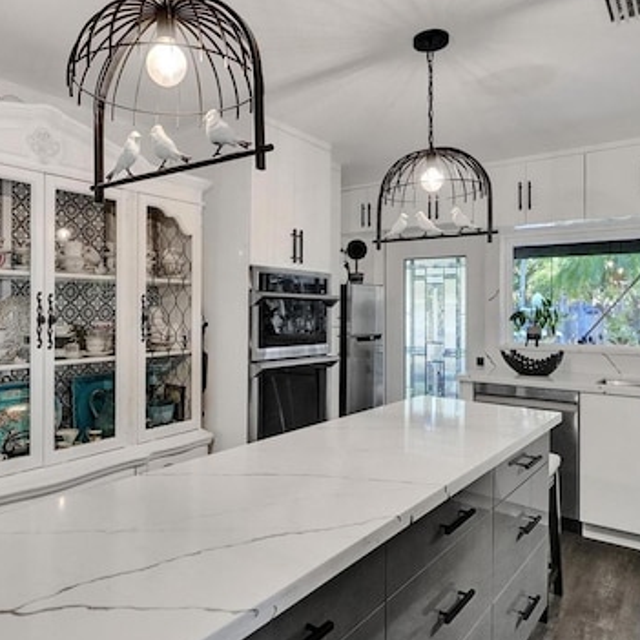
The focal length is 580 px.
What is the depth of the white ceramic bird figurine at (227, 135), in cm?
121.0
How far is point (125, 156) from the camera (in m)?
1.344
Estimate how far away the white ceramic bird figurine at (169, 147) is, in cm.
127.9
